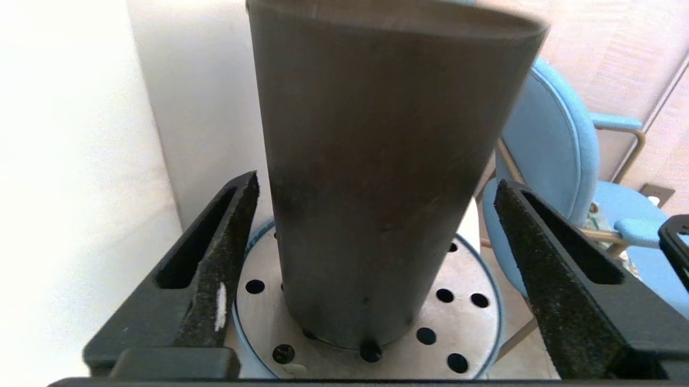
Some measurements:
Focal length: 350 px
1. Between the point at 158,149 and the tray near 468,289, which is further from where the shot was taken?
My answer is the tray near 468,289.
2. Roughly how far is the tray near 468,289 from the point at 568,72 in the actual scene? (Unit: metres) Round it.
Close to 1.11 m.
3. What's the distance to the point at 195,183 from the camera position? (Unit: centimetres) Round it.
About 15 cm from the camera.
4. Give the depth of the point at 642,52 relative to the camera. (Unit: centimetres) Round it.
96 cm from the camera.
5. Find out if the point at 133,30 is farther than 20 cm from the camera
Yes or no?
No.
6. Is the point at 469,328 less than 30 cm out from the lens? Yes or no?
Yes.
